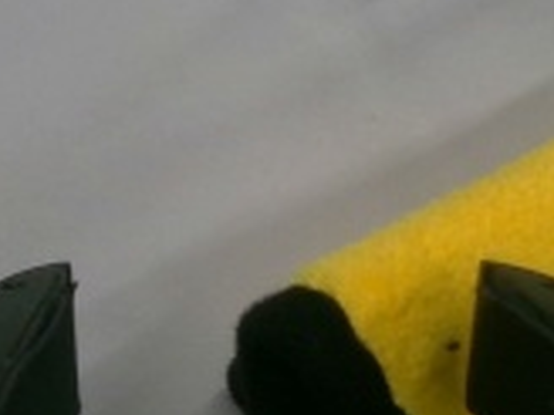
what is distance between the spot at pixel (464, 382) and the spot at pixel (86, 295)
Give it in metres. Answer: 0.069 metres
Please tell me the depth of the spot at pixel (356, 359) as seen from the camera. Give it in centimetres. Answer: 8.7 centimetres
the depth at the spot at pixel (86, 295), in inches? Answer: 5.2 inches
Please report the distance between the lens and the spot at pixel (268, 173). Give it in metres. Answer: 0.156 metres
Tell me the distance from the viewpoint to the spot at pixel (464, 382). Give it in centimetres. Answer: 10.2 centimetres
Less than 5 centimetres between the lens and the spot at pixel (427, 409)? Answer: No
